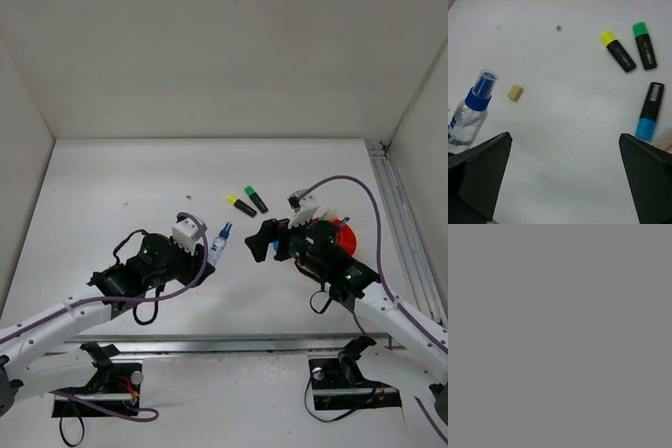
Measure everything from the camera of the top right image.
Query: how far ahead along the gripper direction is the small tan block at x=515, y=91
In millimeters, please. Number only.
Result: 222
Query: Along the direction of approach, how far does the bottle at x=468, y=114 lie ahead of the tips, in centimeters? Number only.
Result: 4.0
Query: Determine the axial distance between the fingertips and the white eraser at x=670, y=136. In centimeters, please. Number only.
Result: 7.7
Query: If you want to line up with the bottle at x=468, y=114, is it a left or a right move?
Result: left
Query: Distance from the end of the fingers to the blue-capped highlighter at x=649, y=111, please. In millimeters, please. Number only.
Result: 212
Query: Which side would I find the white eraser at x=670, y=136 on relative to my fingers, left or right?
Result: right
